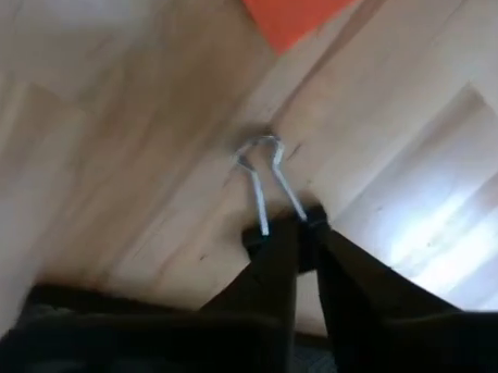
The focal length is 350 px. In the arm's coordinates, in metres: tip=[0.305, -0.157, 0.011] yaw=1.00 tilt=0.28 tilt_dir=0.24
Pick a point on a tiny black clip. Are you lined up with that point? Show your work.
Tiny black clip: at (272, 188)
Going straight down, the gripper lands at: (296, 207)
Error right in the picture ≈ -0.009 m
Error up in the picture ≈ 0.008 m
Picture right, in the arm's axes = (cos(yaw), sin(yaw)) = (cos(1.00), sin(1.00)) = (0.540, 0.841)
Picture up, in the arm's axes = (-sin(yaw), cos(yaw)) = (-0.841, 0.540)
Move = error right × picture right + error up × picture up = -0.009 × (0.540, 0.841) + 0.008 × (-0.841, 0.540) = (-0.012, -0.003) m
Goal = tip + move = (0.305, -0.157) + (-0.012, -0.003) = (0.293, -0.160) m
Length of the move = √((-0.012)² + (-0.003)²) = 0.012 m
Lined up (within 0.02 m)? 0.012 < 0.02, so yes
